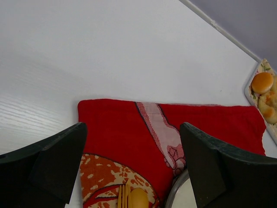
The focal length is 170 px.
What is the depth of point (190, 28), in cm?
45.6
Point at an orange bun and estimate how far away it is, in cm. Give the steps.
Pixel: (263, 82)
Opposite edges: (255, 93), (268, 73)
Apparent span = √((268 − 255)² + (93 − 73)²) = 24 px
True span ≈ 7.6 cm
Distance = focal length × true span / apparent span = 170 × 7.6 / 24 = 53.8 cm
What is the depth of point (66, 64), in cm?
27.9
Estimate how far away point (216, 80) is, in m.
0.47
